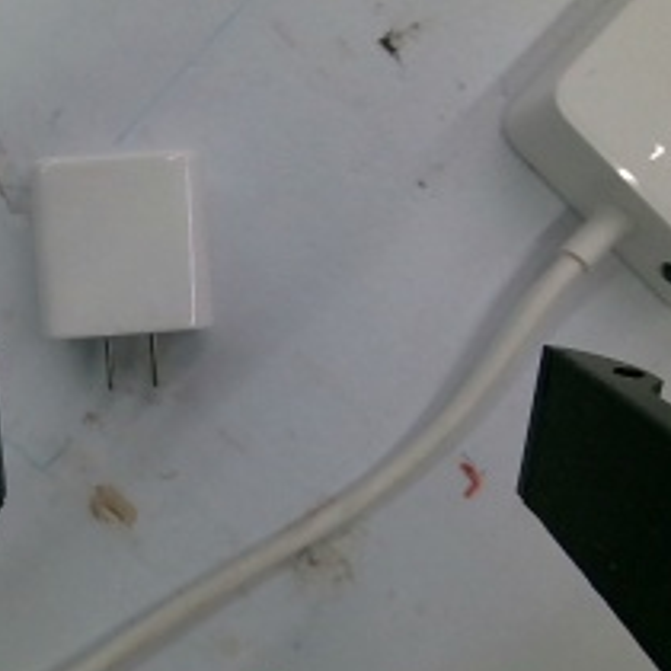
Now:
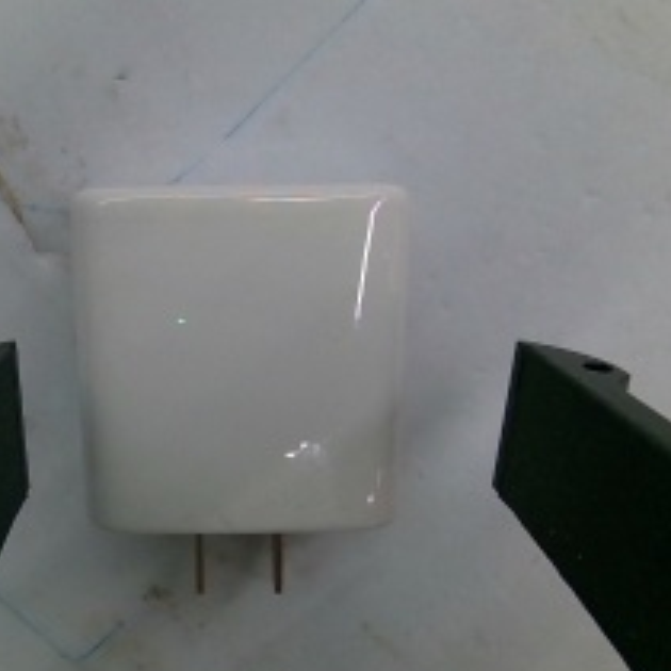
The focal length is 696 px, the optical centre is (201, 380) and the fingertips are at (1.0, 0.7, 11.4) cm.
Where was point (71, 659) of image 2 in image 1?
[40, 467]
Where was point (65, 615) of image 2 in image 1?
[34, 435]
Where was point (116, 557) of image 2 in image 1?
[64, 392]
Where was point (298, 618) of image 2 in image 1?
[179, 427]
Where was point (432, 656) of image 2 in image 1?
[265, 449]
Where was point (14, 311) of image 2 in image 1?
[0, 247]
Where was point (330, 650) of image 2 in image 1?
[201, 448]
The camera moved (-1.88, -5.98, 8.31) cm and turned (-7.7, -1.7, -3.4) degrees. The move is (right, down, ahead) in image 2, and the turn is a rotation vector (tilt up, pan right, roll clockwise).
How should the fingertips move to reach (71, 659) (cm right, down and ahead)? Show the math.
Same point in image 1: (40, 467)
Lens distortion: small
Without the rotation = (40, 467) rotated by (7.7, 1.7, 3.4) degrees = (61, 364)
Parallax in y = 364 − 659 = -295 px
Pixels from centre = 364 − 380 = -16 px
Depth = (focal length × move down − pixels from centre × move ahead) ÷ parallax = (696 × (-5.98) − (-16) × 8.31) ÷ (-295) = (-4162.08 − (-132.96)) ÷ (-295) = -4029.12 ÷ (-295) = 13.7 cm
Right of the camera = (x − centre x) × depth ÷ focal length = (71 − 201) × 13.7 ÷ 696 = -2.6 cm
Down from the camera = (y − centre y) × depth ÷ focal length = (659 − 380) × 13.7 ÷ 696 = 5.5 cm
Offset = (right, down, depth) − fingertips = (-2.6, 5.5, 13.7) − (1.0, 0.7, 11.4) = (-3.6, 4.8, 2.3) cm
Would the fingertips close on that exact spot? no
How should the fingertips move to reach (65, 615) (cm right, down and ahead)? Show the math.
Same point in image 1: (34, 435)
Lens distortion: small
Without the rotation = (34, 435) rotated by (7.7, 1.7, 3.4) degrees = (56, 332)
Parallax in y = 332 − 615 = -283 px
Pixels from centre = 332 − 380 = -48 px
Depth = (focal length × move down − pixels from centre × move ahead) ÷ parallax = (696 × (-5.98) − (-48) × 8.31) ÷ (-283) = (-4162.08 − (-398.88)) ÷ (-283) = -3763.2 ÷ (-283) = 13.3 cm
Right of the camera = (x − centre x) × depth ÷ focal length = (65 − 201) × 13.3 ÷ 696 = -2.6 cm
Down from the camera = (y − centre y) × depth ÷ focal length = (615 − 380) × 13.3 ÷ 696 = 4.5 cm
Offset = (right, down, depth) − fingertips = (-2.6, 4.5, 13.3) − (1.0, 0.7, 11.4) = (-3.6, 3.8, 1.9) cm
Would the fingertips close on that exact spot? no
